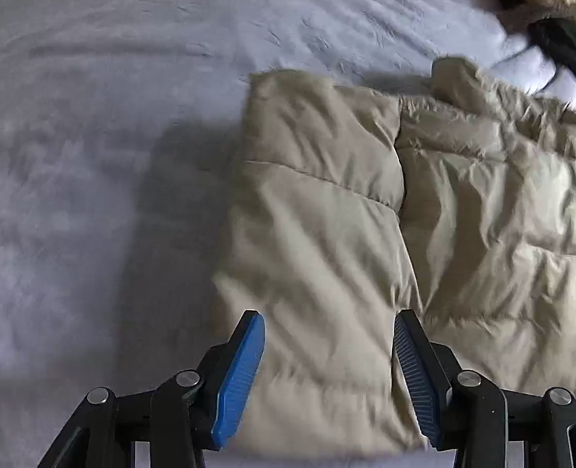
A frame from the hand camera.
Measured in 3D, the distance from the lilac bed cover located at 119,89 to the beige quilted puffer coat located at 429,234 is 31.8 cm.
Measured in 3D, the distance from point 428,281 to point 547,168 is 16.0 cm.
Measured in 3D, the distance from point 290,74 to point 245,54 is 11.6 cm.
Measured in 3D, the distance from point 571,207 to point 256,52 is 35.0 cm.
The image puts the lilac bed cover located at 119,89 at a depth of 26.2 cm.
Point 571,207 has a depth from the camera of 20.1 cm.
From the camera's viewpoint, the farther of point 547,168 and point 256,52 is point 256,52.
